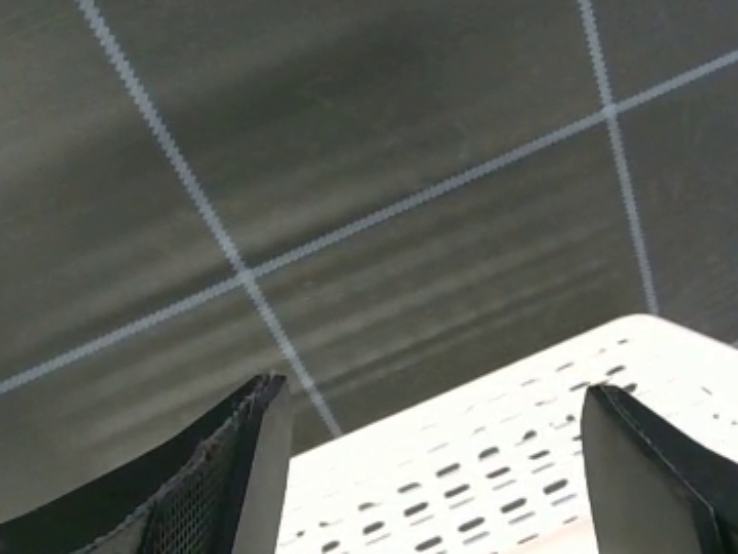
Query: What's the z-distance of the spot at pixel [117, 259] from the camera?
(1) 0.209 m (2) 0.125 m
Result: (1)
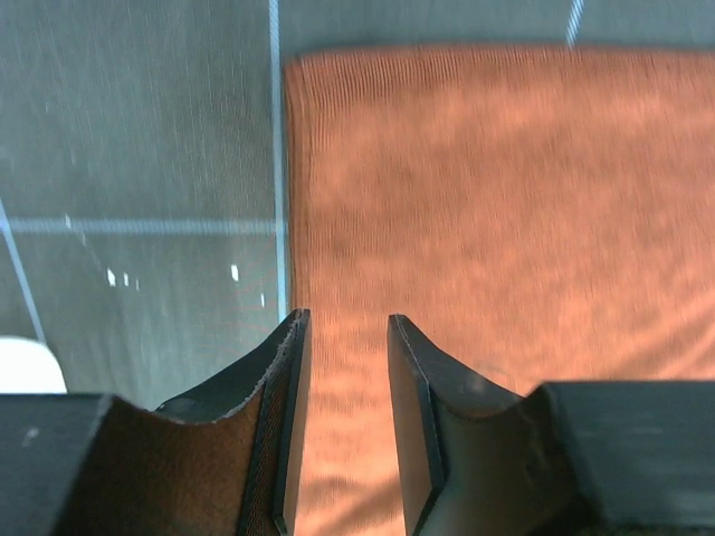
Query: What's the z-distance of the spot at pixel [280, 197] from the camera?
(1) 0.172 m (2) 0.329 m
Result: (1)
